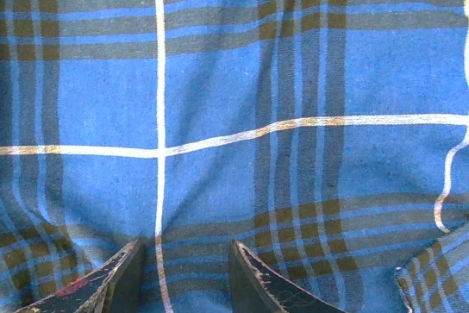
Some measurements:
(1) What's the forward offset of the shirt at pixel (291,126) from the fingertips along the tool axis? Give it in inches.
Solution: Roughly 1.1in ahead of the tips.
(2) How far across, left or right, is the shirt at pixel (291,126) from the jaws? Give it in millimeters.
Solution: Close to 43mm right.
